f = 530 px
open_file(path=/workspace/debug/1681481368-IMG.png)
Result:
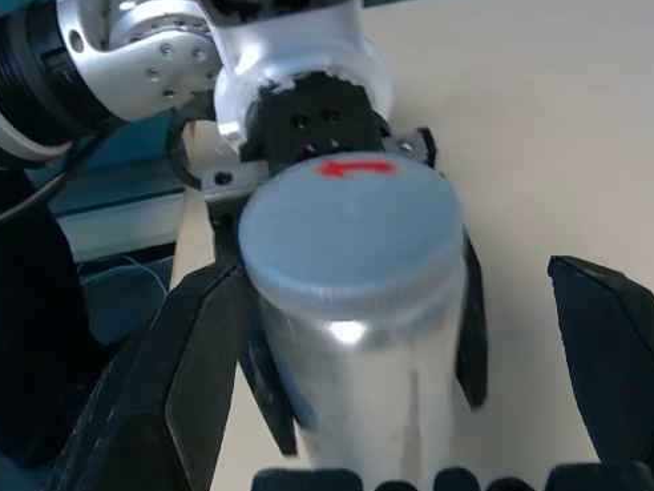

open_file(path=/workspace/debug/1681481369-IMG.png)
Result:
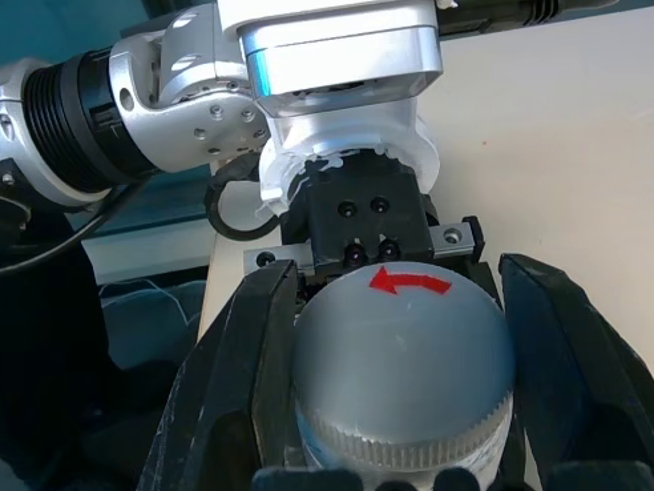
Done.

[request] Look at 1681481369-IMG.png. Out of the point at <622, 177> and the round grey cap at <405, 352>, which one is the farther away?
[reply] point at <622, 177>
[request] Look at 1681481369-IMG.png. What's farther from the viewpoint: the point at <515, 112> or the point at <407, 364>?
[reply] point at <515, 112>
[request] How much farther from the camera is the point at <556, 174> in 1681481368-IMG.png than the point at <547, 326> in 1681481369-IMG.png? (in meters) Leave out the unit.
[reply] 0.286
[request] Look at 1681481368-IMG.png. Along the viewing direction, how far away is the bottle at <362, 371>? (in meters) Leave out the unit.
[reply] 0.126
